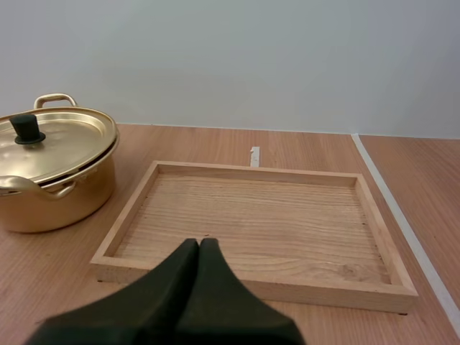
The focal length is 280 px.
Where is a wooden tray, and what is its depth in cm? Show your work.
Location: (304, 236)
Opposite edges: (118, 217), (394, 245)
Apparent size = sqrt((394 - 118)**2 + (245 - 217)**2) = 277 px
True size ~ 26.0 cm
Distance = focal length * true size / apparent size = 280 * 26.0 / 277 = 26.3 cm
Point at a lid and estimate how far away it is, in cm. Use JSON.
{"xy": [47, 143], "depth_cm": 28.8}
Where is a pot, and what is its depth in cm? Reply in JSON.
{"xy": [58, 172], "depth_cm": 25.0}
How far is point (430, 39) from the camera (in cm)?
37.6
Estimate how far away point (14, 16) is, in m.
0.411
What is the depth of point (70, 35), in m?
0.419
